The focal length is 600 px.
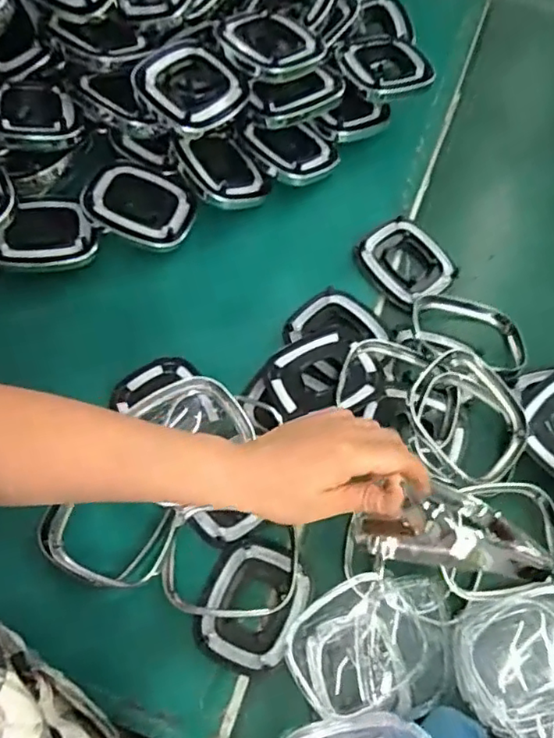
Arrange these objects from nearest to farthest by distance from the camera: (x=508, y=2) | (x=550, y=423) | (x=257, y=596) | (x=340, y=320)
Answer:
(x=257, y=596)
(x=550, y=423)
(x=340, y=320)
(x=508, y=2)

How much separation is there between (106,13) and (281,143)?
0.715ft

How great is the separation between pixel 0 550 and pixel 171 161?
0.464 m

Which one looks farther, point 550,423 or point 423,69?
point 423,69

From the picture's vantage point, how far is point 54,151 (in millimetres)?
646

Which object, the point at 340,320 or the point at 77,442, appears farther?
the point at 340,320

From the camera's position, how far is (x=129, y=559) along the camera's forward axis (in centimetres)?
53.8

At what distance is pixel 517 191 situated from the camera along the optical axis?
73.2cm

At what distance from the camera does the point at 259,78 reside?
0.674 m

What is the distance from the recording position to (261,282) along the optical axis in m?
0.682

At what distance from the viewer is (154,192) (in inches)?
27.32

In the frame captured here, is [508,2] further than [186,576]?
Yes

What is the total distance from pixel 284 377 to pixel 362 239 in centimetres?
19.8

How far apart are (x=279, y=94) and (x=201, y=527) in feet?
1.561

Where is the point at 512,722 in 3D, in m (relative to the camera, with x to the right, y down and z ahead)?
(0.183, 0.275, 0.440)

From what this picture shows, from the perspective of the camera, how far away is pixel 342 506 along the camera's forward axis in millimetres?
394

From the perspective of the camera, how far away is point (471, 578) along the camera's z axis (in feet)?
1.721

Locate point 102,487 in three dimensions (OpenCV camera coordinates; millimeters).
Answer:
(-113, 78, 388)

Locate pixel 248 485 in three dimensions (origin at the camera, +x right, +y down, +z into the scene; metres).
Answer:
(-0.018, 0.077, 0.385)

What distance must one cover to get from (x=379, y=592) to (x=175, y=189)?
0.488m

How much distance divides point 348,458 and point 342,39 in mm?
558

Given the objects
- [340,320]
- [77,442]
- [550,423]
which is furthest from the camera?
[340,320]

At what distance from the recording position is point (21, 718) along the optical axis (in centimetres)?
29.0
